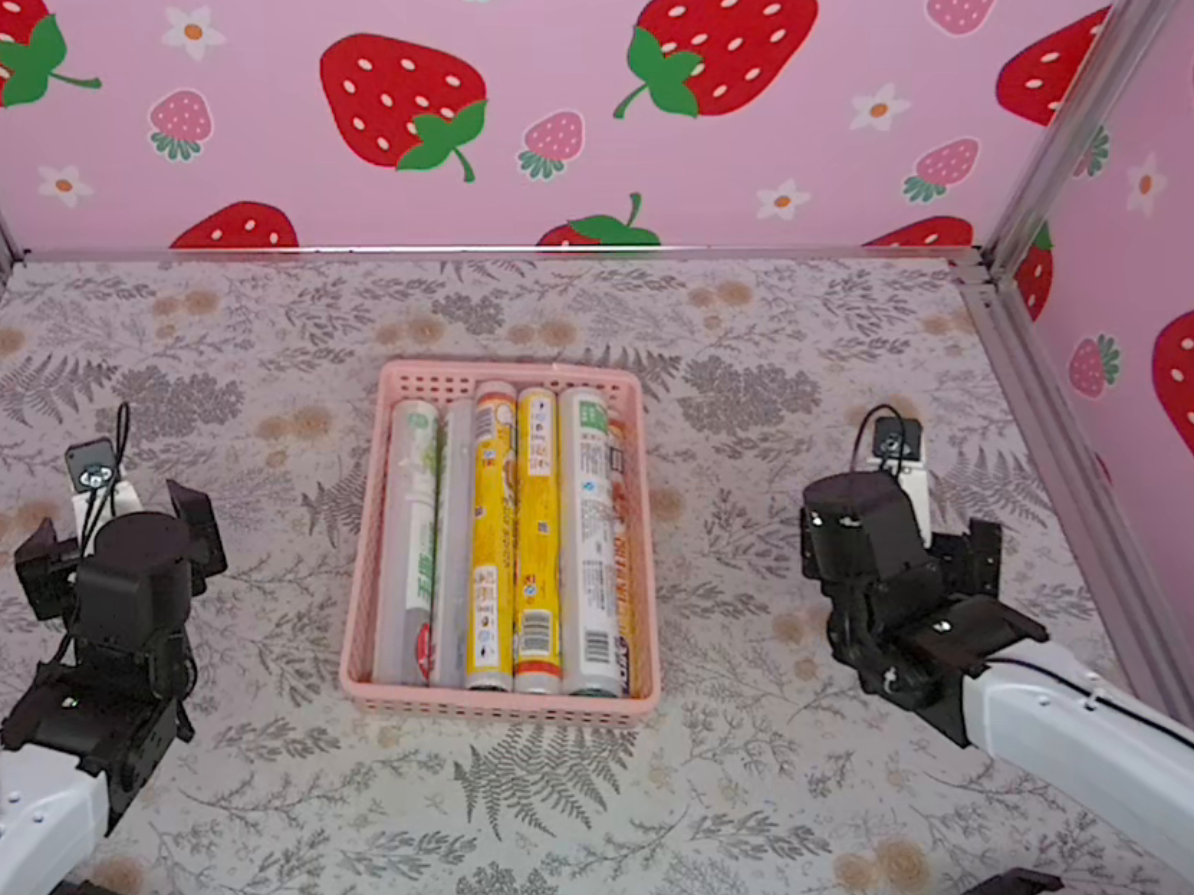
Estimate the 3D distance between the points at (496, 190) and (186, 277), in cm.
37.5
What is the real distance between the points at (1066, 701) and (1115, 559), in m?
0.574
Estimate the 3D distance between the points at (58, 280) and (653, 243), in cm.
70.8
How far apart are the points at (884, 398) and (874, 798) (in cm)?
42.2
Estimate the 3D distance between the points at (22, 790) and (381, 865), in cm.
36.0
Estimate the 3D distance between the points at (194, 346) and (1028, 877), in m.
0.881
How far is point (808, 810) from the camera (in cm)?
84.5
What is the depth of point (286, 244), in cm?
126.7
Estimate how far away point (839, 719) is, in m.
0.892
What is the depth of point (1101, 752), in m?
0.523
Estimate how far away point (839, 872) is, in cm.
81.7
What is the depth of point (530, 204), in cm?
122.6
